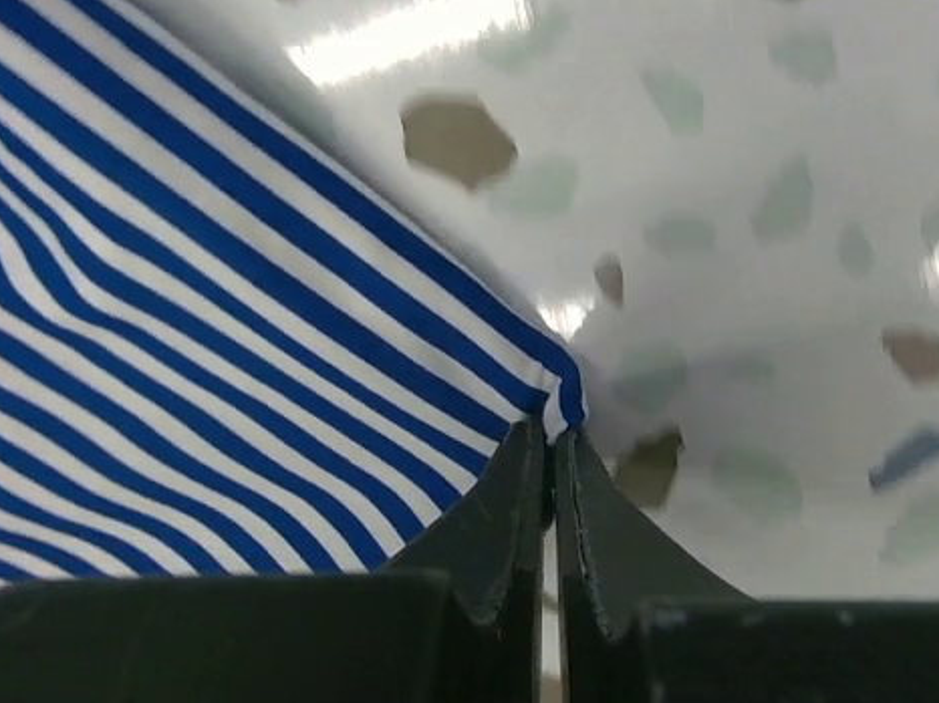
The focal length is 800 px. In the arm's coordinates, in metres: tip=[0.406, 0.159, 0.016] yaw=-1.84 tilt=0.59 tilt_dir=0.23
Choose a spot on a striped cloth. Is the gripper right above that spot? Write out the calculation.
Striped cloth: pixel (140, 297)
Going straight down, the gripper lands at: (561, 428)
Gap right in the picture ≈ -0.081 m
Gap up in the picture ≈ 0.024 m
Picture right, in the arm's axes = (cos(yaw), sin(yaw)) = (cos(-1.84), sin(-1.84)) = (-0.266, -0.964)
Picture up, in the arm's axes = (-sin(yaw), cos(yaw)) = (0.964, -0.266)
Move = gap right × picture right + gap up × picture up = -0.081 × (-0.266, -0.964) + 0.024 × (0.964, -0.266) = (0.045, 0.072) m
Target = tip + move = (0.406, 0.159) + (0.045, 0.072) = (0.451, 0.231) m
Length of the move = √(0.045² + 0.072²) = 0.085 m
Lined up (within 0.02 m)? 0.085 ≥ 0.02, so no
